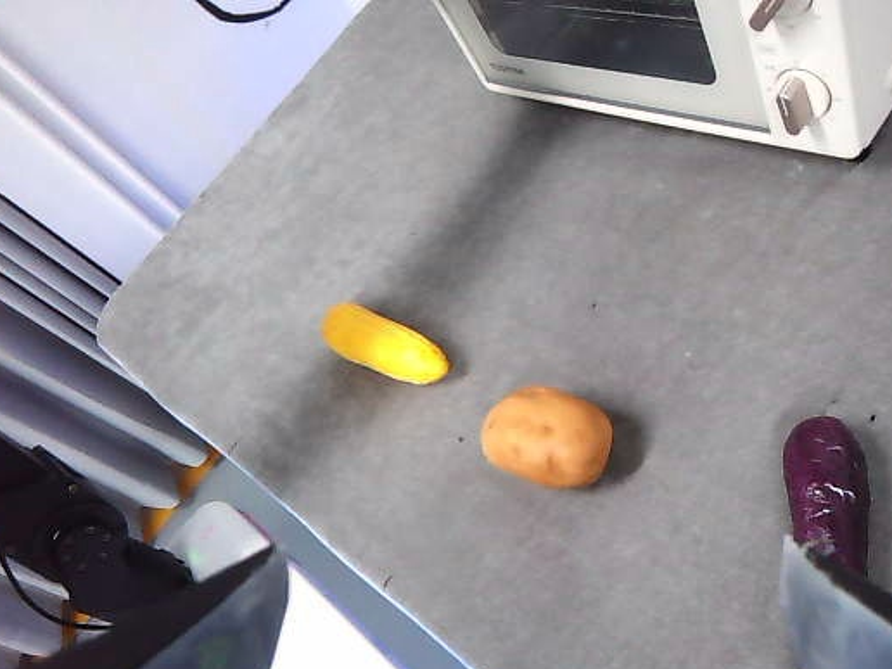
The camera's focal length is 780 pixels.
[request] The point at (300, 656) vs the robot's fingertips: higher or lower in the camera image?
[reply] lower
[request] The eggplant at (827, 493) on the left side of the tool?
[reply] no
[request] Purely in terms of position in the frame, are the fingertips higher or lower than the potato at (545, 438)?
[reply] lower
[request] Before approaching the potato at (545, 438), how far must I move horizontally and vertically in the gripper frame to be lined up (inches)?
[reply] 0.1 right, 4.5 down
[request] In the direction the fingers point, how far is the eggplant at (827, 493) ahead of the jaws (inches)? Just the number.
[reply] 9.6
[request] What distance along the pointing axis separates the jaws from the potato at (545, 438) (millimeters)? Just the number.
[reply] 322
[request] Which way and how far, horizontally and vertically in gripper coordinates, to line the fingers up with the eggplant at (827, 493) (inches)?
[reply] 5.7 right, 4.4 down
